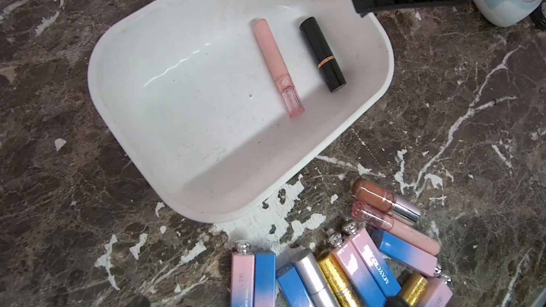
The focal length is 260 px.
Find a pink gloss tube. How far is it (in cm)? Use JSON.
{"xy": [266, 40], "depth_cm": 26.8}
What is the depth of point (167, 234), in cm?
23.5
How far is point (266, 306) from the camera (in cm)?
22.5
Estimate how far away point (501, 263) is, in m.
0.314
